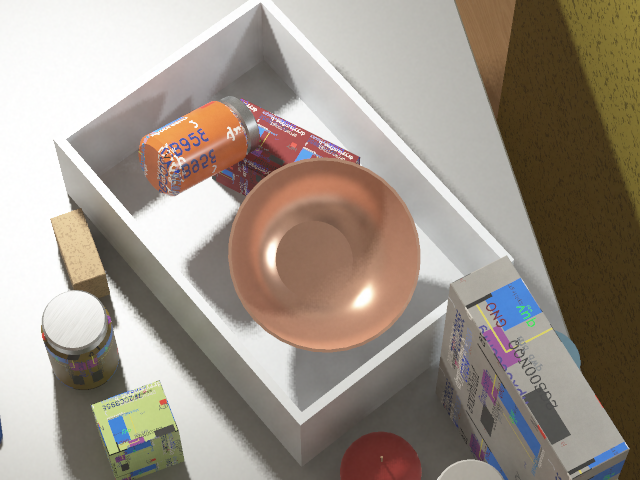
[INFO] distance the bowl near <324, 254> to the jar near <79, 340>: 0.26 m.
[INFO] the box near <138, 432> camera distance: 1.96 m.
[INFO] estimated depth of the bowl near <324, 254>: 2.07 m.
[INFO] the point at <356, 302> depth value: 2.07 m.
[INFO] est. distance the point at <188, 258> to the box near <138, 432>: 0.23 m.
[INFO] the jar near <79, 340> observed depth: 1.98 m.
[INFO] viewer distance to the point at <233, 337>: 1.97 m.
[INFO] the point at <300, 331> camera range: 2.04 m.
